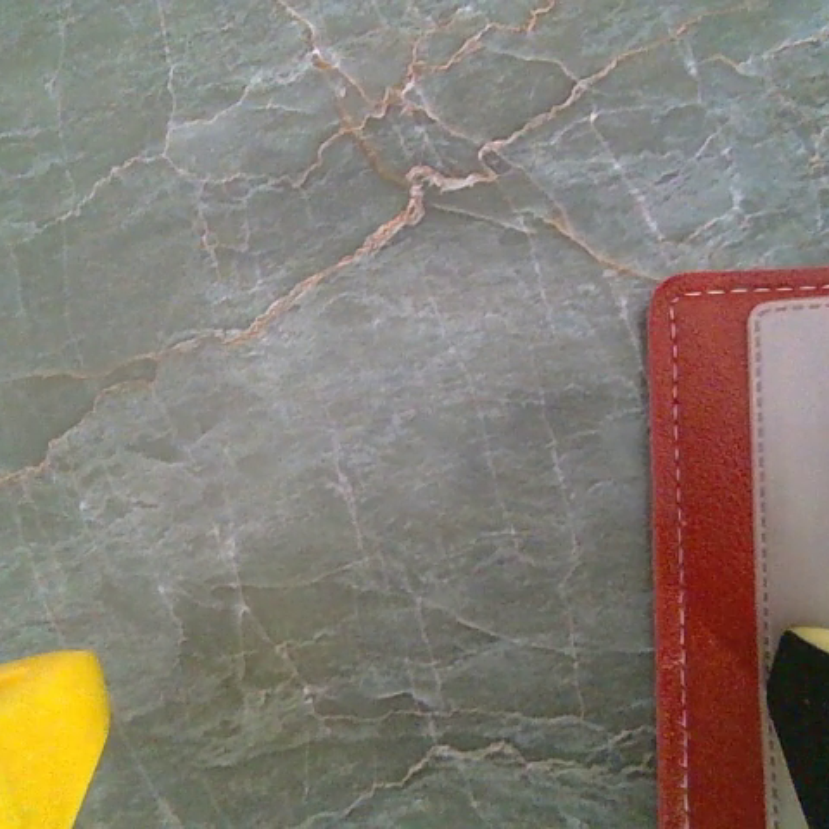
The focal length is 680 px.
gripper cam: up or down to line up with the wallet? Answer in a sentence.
In the gripper's camera frame, the direction toward the wallet is up.
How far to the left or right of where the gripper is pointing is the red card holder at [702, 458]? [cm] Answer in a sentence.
Laterally, the red card holder lies away from the gripper tips by 3.9 centimeters to the right.
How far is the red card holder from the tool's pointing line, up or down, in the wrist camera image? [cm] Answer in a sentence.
The up/down offset of the red card holder from the tool axis, in the gripper's own frame, is 2.2 centimeters up.
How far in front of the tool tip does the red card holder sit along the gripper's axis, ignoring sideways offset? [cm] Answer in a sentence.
The approach depth from the fingertips to the red card holder is about 1.9 centimeters.
